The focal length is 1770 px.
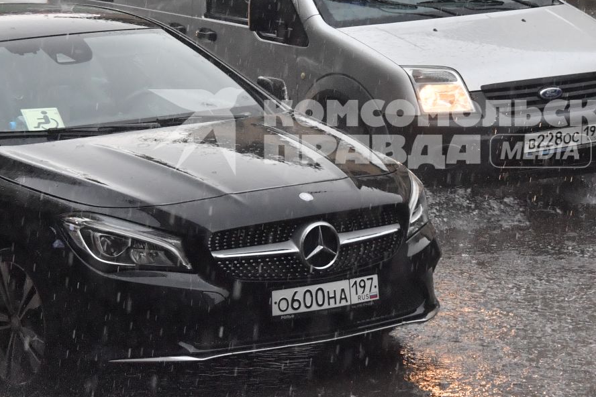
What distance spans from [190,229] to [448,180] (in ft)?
10.8

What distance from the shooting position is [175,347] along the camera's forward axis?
6.69 m

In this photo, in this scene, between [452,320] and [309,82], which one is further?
[309,82]

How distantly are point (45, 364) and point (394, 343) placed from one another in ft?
5.11

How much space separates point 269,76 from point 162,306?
3.90 meters

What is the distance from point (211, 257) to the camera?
6684mm

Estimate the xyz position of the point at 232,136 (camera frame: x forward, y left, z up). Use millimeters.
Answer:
(7549, 278, 265)

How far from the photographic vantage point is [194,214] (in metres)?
6.71

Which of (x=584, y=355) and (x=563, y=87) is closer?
(x=584, y=355)

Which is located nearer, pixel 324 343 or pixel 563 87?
pixel 324 343

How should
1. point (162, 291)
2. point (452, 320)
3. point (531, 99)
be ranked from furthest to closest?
point (531, 99) → point (452, 320) → point (162, 291)

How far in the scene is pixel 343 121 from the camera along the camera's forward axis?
9.84m

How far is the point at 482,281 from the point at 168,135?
1903mm

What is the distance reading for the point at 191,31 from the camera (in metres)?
10.8

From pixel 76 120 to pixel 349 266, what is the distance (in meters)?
1.44

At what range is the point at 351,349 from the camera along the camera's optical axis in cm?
748

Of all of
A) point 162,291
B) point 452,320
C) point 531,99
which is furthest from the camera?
point 531,99

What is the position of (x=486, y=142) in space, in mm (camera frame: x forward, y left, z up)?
(9514, -1021, 302)

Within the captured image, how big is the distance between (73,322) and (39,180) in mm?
616

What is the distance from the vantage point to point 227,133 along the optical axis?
24.9ft

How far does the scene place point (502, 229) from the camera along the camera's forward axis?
31.5 ft

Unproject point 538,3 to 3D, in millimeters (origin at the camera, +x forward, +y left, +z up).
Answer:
(10553, -1448, 1174)

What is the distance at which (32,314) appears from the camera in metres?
6.93
